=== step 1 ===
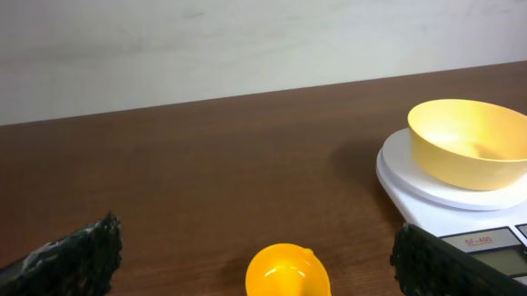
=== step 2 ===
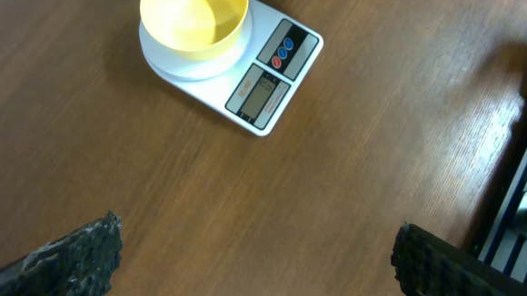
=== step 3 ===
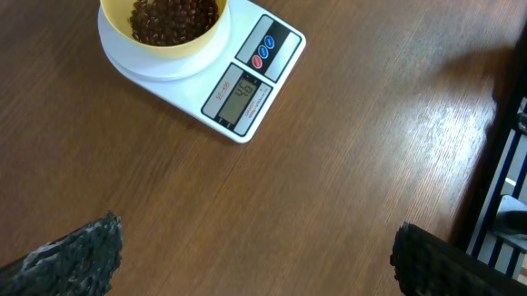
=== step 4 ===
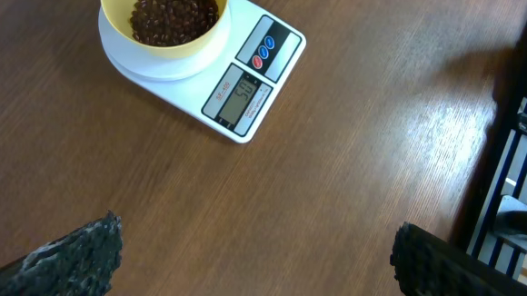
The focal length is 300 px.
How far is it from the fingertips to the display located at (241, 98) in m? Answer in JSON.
{"estimate_m": 0.246}
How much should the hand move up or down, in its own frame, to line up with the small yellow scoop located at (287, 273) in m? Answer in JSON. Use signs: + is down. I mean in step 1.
{"down_m": 0.138}
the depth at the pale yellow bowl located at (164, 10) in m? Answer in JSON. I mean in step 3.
{"estimate_m": 0.311}
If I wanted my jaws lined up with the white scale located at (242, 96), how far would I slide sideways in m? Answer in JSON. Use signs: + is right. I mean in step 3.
{"right_m": -0.021}
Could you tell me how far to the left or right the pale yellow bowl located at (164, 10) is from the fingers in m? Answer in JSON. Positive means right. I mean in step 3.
{"right_m": -0.103}
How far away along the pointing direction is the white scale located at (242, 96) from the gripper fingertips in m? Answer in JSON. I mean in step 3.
{"estimate_m": 0.242}
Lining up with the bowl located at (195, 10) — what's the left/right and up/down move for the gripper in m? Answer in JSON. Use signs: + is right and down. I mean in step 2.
{"right_m": -0.083, "down_m": -0.048}
